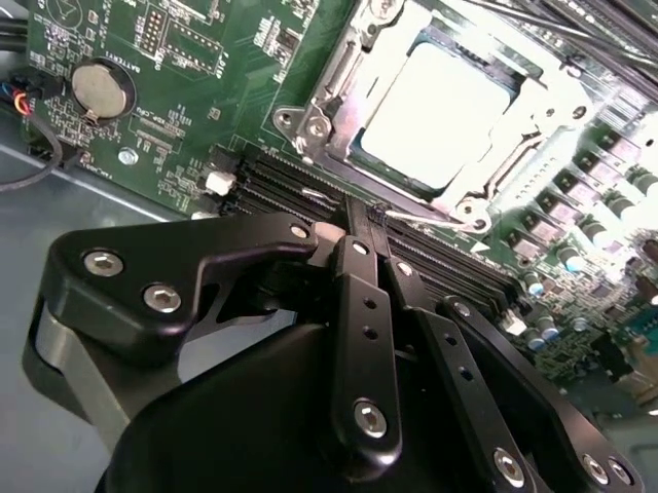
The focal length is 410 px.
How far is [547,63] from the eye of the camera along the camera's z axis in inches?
5.47

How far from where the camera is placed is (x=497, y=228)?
17.9 centimetres

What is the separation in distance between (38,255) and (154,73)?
0.255ft

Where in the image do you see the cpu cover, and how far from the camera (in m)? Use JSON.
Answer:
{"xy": [341, 83], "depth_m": 0.143}

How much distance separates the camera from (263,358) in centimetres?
7.5

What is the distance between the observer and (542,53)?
0.138m

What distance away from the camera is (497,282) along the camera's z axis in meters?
0.191

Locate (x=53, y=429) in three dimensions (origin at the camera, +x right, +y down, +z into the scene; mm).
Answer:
(-182, 123, 267)

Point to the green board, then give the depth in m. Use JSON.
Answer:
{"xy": [186, 92], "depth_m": 0.155}

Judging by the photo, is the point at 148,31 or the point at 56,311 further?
the point at 148,31

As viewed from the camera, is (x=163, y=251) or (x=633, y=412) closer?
(x=163, y=251)

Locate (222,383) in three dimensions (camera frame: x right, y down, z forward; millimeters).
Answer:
(-17, 23, 66)

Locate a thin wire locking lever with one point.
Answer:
[427,218]

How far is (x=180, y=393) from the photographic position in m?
0.062

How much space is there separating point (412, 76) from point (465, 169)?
42mm

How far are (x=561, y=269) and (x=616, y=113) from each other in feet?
0.239

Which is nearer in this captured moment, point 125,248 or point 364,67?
point 125,248

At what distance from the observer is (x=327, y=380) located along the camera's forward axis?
0.231 ft

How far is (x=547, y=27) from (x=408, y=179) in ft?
0.224

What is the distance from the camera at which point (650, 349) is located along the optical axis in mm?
200
